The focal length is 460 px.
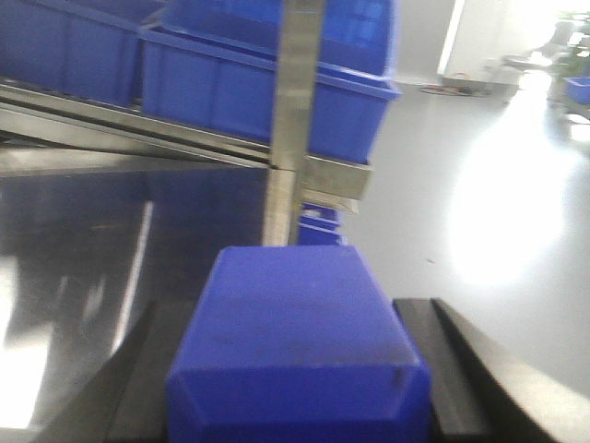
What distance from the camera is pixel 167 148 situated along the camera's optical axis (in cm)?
81.6

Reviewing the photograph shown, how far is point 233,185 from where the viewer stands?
29.08 inches

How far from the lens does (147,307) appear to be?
4.10 inches

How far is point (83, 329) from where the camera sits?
0.427 metres

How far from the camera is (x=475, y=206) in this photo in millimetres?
2361

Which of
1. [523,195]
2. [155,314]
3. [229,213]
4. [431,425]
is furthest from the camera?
[523,195]

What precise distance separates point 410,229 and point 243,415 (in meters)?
2.096

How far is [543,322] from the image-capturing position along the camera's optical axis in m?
1.594

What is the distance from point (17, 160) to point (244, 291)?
2.610 ft

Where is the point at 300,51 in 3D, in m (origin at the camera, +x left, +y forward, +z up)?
(-0.005, 0.715, 0.242)

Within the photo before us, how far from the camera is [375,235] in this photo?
2022mm

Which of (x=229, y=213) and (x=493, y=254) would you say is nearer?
(x=229, y=213)

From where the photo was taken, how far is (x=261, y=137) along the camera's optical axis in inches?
33.81

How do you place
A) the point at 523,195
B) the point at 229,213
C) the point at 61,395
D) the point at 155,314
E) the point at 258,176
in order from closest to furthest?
the point at 155,314, the point at 61,395, the point at 229,213, the point at 258,176, the point at 523,195

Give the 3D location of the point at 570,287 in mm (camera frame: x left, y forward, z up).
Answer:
(-1056, 1784, -318)

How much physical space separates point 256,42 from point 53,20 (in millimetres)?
424

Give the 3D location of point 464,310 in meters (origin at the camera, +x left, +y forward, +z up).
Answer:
(-0.593, 1.633, -0.374)

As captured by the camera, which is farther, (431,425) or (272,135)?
(272,135)

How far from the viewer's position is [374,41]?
1.021 meters

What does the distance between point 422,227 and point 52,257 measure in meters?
1.817

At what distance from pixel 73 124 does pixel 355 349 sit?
85.2 centimetres

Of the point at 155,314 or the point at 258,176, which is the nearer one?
the point at 155,314

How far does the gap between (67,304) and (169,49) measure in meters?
0.503
